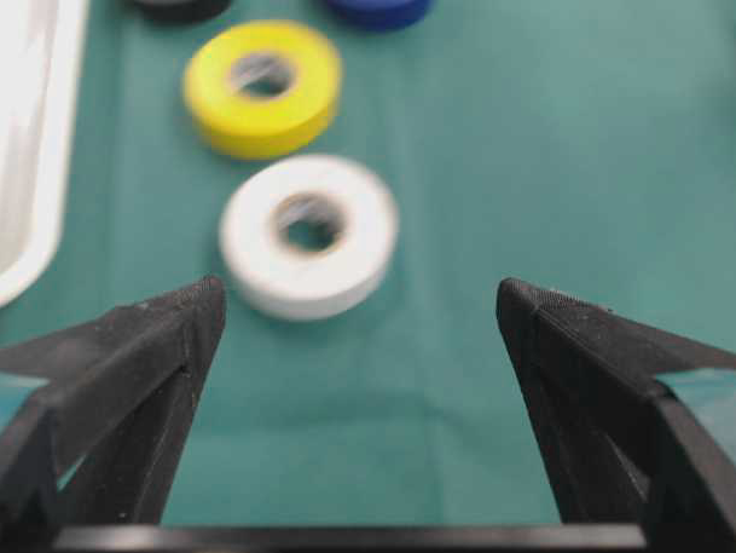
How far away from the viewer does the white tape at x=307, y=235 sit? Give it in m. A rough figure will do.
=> Around 0.37 m
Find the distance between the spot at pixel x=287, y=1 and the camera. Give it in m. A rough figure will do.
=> Around 0.45 m
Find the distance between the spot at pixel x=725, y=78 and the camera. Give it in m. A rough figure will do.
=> Around 0.44 m
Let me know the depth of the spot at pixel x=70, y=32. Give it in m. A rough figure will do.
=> Around 0.37 m
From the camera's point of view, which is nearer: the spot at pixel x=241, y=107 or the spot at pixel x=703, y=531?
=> The spot at pixel x=703, y=531
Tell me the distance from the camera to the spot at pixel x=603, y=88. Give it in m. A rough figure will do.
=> Around 0.43 m
